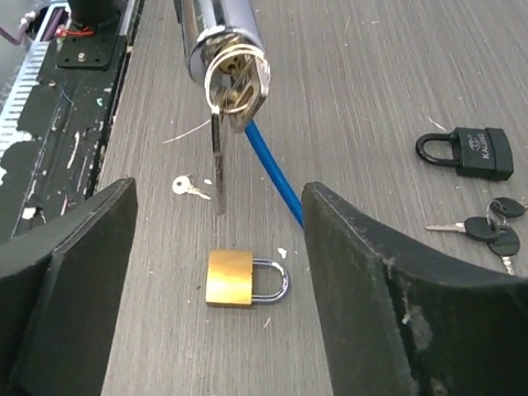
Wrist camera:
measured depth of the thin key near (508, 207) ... 41.3 cm
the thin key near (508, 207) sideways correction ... 27.6 cm to the right
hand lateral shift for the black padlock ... 26.4 cm to the right
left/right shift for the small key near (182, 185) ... 4.2 cm to the left
